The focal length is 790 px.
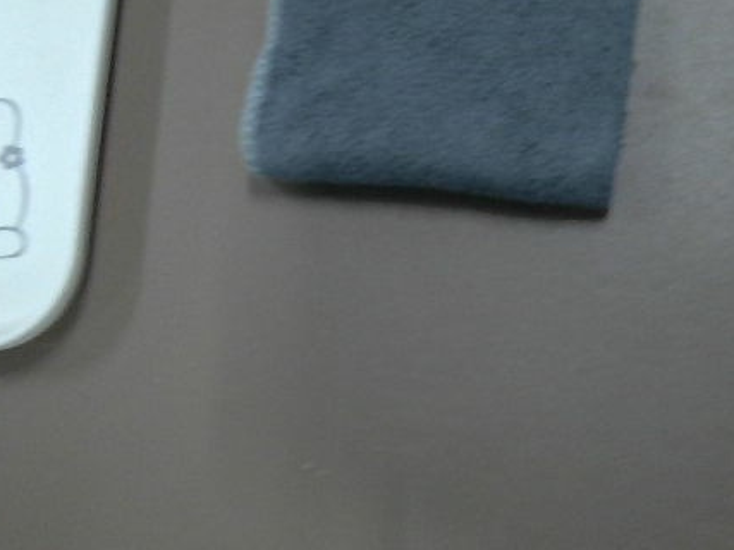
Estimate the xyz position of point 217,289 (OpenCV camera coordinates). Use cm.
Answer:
(-5.1, 0.5, 27.5)

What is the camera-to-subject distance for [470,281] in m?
0.252

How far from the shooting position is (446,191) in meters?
0.262

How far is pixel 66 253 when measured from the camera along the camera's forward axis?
0.938 ft

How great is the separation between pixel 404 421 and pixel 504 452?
3.2 cm

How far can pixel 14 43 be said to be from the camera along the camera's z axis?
0.321 m

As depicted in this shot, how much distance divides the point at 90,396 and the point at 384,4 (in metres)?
0.166

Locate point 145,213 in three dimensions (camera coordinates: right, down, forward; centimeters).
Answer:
(-7.8, -2.1, 28.9)

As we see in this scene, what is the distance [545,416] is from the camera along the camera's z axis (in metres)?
0.235

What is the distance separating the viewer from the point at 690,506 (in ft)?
0.716

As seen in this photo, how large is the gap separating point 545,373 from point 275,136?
118 millimetres

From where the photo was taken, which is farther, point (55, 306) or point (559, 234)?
point (55, 306)

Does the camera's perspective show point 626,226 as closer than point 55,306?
Yes

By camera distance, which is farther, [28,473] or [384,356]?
[28,473]

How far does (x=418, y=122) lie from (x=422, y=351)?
0.074 meters

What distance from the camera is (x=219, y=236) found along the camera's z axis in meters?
0.280

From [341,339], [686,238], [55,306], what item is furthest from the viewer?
[55,306]

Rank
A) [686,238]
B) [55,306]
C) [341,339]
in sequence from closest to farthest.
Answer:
1. [686,238]
2. [341,339]
3. [55,306]

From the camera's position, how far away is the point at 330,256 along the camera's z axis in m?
0.267

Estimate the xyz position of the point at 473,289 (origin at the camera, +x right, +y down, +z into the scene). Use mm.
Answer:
(34, 5, 251)

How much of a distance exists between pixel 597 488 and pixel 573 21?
0.147 m

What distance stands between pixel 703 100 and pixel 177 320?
0.612 ft

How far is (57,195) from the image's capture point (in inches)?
11.70
